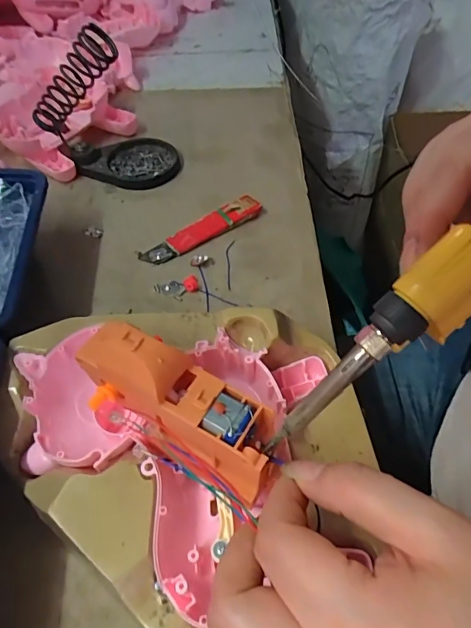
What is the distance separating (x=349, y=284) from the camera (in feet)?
2.734

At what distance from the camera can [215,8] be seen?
2.039 ft

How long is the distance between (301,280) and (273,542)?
0.209 metres

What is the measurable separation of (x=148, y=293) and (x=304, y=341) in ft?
0.419

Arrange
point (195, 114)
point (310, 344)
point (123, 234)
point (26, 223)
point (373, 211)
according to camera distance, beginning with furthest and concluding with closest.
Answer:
point (373, 211) → point (195, 114) → point (123, 234) → point (26, 223) → point (310, 344)

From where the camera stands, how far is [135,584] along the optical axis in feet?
0.561

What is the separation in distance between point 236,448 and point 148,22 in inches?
21.65

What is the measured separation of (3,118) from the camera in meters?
0.387

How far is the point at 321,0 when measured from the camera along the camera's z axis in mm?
689

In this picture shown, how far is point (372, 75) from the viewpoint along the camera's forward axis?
0.734m

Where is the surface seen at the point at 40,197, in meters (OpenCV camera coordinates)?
(-0.135, -0.081, 0.310)

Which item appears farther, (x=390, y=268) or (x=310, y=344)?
(x=390, y=268)

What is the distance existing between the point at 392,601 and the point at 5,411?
0.627ft

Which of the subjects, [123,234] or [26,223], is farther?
[123,234]

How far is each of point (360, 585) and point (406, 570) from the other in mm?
15

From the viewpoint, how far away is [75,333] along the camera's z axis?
9.41 inches

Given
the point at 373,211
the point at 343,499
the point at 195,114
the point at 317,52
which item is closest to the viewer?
the point at 343,499

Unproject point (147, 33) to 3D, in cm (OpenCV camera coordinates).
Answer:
(-10.6, -33.6, 53.7)

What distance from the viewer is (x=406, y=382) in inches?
14.04

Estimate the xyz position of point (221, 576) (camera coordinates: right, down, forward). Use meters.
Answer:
(-0.005, 0.085, 0.144)

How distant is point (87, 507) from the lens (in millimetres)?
185

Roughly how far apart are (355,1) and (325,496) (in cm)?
74.8
